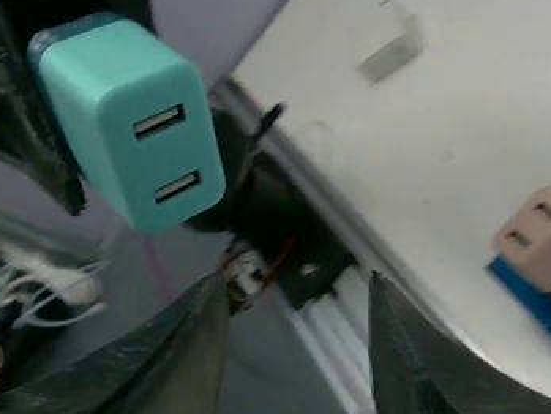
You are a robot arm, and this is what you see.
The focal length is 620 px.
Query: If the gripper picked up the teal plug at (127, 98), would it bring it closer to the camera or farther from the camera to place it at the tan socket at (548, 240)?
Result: farther
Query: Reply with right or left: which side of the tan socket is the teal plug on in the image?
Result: left
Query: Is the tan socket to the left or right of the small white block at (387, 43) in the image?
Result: right
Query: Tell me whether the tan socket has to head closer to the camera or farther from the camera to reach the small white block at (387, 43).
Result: farther
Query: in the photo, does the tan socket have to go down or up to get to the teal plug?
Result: up
